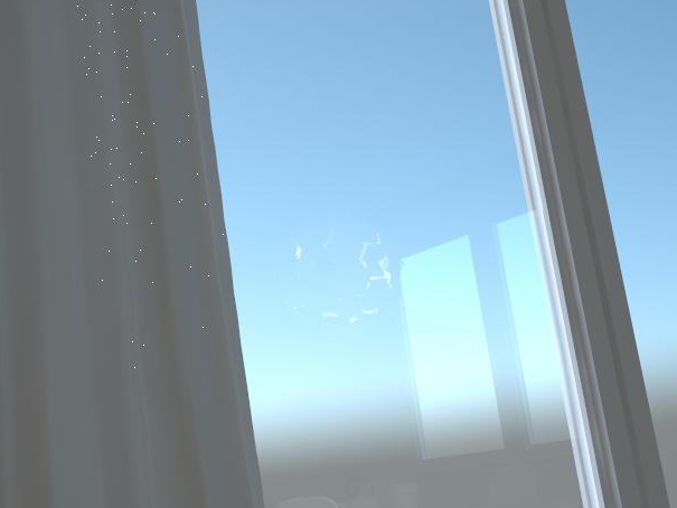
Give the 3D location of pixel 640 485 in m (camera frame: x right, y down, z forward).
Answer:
(0.60, 0.46, 1.99)

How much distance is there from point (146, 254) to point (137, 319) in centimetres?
8

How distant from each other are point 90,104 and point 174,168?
15 centimetres

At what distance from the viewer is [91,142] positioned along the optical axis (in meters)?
1.21

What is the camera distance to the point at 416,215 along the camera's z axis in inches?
71.5

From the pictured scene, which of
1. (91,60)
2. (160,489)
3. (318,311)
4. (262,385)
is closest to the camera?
(160,489)

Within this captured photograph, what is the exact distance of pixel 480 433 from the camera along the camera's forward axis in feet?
5.83

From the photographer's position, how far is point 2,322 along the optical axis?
3.49 feet

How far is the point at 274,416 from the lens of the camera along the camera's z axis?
151cm

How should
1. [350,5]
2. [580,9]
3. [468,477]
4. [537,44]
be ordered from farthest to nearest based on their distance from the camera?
[580,9] > [537,44] > [350,5] > [468,477]

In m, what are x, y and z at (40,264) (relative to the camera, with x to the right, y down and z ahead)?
(-0.33, 0.01, 1.10)

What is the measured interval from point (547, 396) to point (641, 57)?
1.00 meters

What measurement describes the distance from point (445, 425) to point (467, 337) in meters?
0.18

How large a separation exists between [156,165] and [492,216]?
0.88 m

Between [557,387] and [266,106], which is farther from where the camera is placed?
[557,387]

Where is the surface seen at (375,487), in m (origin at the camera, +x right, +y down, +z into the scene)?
(0.06, 0.37, 1.60)

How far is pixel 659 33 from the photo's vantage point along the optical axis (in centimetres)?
255

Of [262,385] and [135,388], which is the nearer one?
[135,388]

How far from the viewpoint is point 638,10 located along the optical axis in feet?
8.25

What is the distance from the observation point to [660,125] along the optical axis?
2.44 m

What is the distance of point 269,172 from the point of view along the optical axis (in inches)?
63.9

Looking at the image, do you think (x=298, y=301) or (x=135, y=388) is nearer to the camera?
(x=135, y=388)

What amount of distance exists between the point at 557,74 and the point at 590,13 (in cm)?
28
